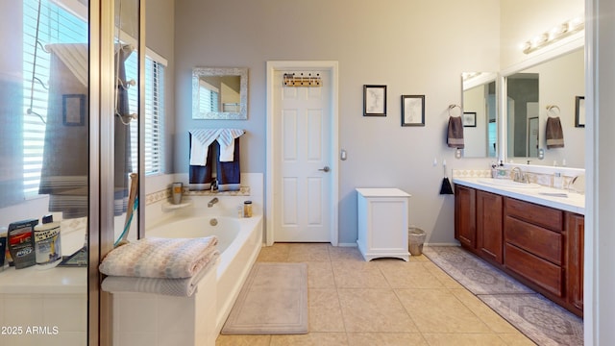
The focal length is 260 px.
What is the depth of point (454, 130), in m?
2.99
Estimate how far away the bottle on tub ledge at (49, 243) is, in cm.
101.8
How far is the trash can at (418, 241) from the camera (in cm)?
283.4
